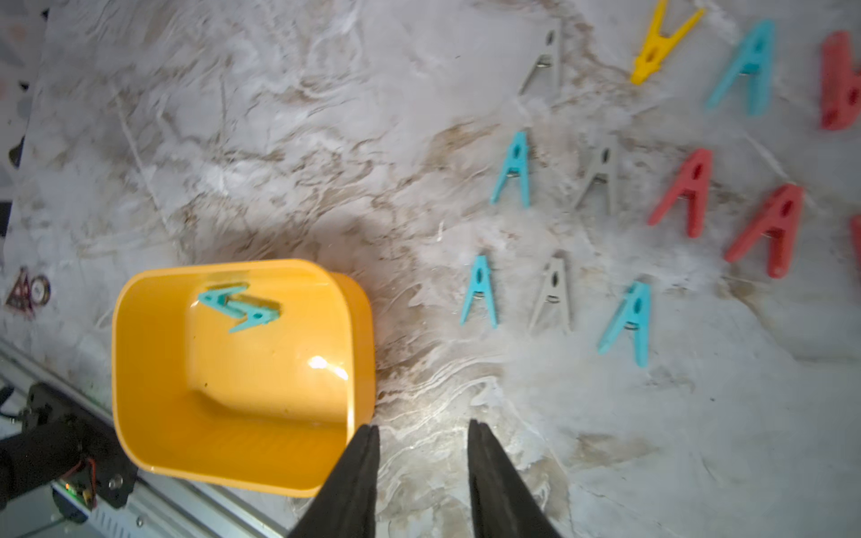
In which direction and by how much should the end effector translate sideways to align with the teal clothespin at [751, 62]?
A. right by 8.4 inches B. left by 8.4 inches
A.
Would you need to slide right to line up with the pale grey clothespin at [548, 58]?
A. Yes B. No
A.
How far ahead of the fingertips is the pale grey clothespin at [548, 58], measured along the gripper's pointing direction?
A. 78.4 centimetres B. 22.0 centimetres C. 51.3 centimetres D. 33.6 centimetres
B.
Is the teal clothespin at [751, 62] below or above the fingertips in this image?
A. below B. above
B.
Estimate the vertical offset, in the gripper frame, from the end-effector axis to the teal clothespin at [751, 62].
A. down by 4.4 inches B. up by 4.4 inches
B.
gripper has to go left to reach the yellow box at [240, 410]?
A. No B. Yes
B.
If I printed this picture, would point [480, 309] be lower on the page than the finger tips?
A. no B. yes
A.
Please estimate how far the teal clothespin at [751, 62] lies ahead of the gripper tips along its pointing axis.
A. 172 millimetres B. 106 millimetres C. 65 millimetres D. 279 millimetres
A.
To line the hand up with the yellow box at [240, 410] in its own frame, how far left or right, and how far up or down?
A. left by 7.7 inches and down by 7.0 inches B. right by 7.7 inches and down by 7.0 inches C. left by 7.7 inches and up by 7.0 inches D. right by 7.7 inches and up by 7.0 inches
A.
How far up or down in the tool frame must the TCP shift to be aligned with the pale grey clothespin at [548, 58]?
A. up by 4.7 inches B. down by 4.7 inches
A.
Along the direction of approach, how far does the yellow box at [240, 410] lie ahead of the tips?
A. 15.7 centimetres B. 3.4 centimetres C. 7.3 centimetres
A.
